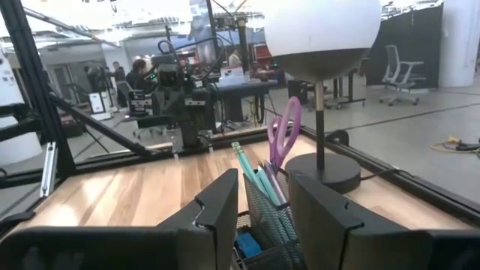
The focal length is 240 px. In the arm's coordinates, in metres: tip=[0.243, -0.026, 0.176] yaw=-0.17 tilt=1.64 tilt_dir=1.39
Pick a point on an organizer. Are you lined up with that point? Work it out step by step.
Organizer: at (271, 224)
Spot straight below the gripper: below the picture
Offset right in the picture ~ 0.016 m
Offset up in the picture ~ 0.149 m
Picture right, in the arm's axes = (cos(yaw), sin(yaw)) = (cos(-0.17), sin(-0.17)) = (0.986, -0.169)
Picture up, in the arm's axes = (-sin(yaw), cos(yaw)) = (0.169, 0.986)
Move = offset right * picture right + offset up * picture up = 0.016 * (0.986, -0.169) + 0.149 * (0.169, 0.986) = (0.041, 0.144) m
New position = tip + move = (0.243, -0.026) + (0.041, 0.144) = (0.284, 0.118) m
Distance to move = sqrt(0.041**2 + 0.144**2) = 0.150 m
Lined up (within 0.02 m)? 0.150 >= 0.02, so no
